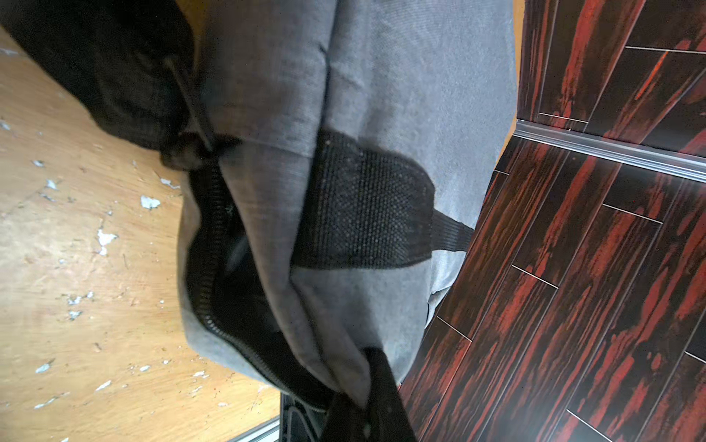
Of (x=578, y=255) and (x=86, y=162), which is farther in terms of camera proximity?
(x=578, y=255)

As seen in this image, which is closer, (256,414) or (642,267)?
(256,414)

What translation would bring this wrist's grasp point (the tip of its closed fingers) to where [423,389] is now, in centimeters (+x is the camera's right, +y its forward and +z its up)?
(19.4, 63.5, -41.3)

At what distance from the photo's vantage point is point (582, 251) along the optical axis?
2.007ft

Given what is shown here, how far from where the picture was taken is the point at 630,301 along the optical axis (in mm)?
553

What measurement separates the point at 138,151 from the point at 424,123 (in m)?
0.139

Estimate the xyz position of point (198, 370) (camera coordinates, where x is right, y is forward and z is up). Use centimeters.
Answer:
(-13.5, 20.8, -11.7)

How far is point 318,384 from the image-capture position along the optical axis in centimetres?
8.3

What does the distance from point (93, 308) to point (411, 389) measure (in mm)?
808

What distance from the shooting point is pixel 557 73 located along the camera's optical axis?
1.714ft

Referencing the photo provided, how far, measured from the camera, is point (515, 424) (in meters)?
0.609

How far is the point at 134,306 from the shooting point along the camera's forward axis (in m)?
0.150

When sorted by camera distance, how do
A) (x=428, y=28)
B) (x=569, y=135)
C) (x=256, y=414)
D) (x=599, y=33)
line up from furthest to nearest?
1. (x=569, y=135)
2. (x=599, y=33)
3. (x=256, y=414)
4. (x=428, y=28)

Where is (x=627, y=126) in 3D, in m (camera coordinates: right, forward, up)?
(0.601, 0.548, 0.198)

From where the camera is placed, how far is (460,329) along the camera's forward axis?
71.3 cm

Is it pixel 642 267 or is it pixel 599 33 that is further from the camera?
pixel 642 267

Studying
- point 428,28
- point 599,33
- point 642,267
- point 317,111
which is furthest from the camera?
point 642,267

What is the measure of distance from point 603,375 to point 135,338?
2.736 ft

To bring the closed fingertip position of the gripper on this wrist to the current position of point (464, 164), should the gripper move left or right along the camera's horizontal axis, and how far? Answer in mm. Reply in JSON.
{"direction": "right", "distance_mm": 80}

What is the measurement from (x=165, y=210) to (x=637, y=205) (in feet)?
2.913

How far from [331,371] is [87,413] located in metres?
0.194

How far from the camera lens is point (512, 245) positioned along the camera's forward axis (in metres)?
0.692

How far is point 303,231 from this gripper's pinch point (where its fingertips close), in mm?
55

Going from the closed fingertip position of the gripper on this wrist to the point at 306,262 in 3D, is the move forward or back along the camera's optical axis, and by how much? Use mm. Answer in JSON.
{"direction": "back", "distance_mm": 23}

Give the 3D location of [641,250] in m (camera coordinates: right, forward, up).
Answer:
(0.648, 0.561, -0.061)

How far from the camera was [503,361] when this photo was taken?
2.120 feet
